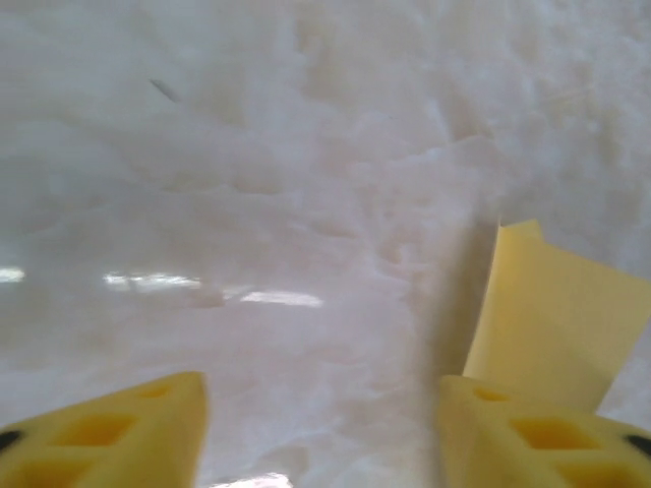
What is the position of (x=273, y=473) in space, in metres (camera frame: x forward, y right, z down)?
(0.159, -0.018, 0.091)

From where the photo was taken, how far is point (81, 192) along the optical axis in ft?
0.407

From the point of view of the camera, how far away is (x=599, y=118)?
0.292 metres

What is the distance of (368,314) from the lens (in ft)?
0.601

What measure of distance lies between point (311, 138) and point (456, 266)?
10.5 cm

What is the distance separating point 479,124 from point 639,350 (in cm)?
26.0

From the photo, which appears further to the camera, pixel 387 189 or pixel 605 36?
pixel 605 36

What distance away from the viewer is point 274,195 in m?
0.157

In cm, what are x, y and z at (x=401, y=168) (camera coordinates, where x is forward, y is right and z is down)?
(19.2, 3.9, -3.8)

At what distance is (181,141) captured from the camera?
13.9 centimetres

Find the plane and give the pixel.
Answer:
(554,324)

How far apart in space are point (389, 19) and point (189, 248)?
5.53 inches

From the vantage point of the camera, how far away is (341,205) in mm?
174

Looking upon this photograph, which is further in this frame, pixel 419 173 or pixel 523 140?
pixel 523 140

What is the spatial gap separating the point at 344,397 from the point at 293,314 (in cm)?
4.7

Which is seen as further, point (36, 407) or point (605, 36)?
point (605, 36)

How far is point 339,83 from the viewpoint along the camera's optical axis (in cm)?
17.2

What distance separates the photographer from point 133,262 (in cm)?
13.2
